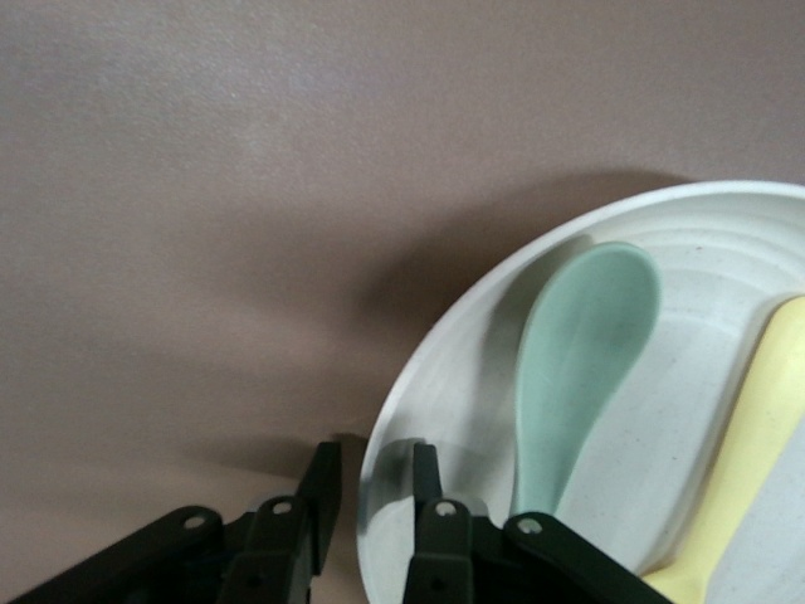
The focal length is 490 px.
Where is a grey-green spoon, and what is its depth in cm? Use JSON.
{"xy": [591, 321], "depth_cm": 14.5}
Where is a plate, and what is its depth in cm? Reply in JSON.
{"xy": [725, 242], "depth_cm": 15.0}
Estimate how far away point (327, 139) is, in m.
0.140
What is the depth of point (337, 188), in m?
0.144
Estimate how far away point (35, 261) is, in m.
0.142
